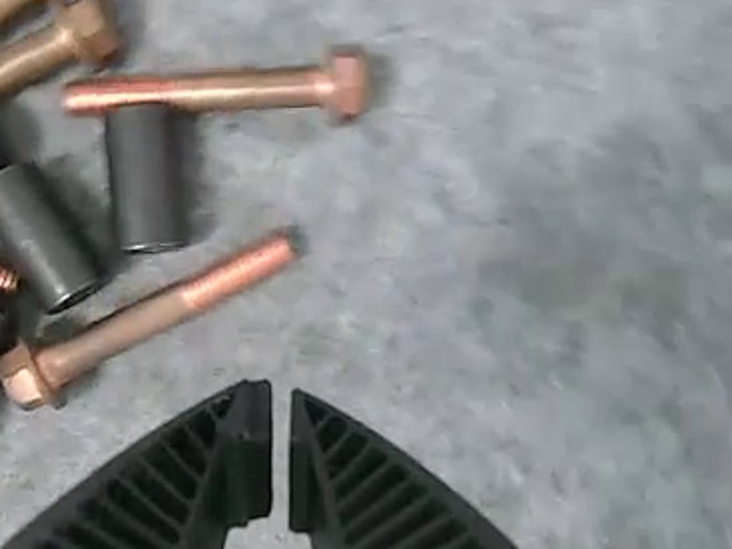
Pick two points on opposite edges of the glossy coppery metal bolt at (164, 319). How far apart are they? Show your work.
True span ≈ 6.8 cm
Endpoints: (5, 386), (276, 273)
Span in the image = sqrt((276 - 5)^2 + (386 - 273)^2) = 294 px
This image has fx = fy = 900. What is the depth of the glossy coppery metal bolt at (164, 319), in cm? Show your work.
Depth = focal length * true span / span in the image = 900 * 6.8 / 294 = 20.8 cm
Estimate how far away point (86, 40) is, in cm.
21.3
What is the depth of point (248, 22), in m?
0.230
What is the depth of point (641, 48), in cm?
23.3
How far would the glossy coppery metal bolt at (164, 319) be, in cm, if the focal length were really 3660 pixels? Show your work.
Depth = focal length * true span / span in the image = 3660 * 6.8 / 294 = 84.7 cm
